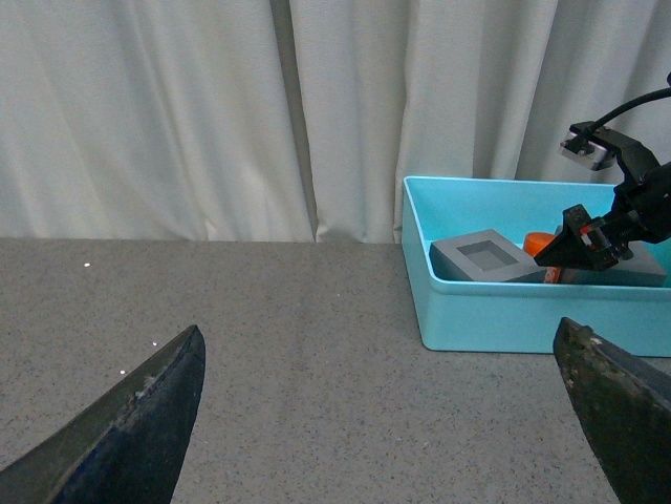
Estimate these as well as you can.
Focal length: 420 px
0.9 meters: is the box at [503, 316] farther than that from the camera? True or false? False
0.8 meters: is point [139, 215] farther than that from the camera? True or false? False
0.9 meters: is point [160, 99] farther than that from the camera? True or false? False
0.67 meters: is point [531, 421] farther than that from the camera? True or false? False
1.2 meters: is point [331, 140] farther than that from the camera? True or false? False
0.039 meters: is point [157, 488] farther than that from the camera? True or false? True
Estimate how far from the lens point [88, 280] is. 0.538 meters
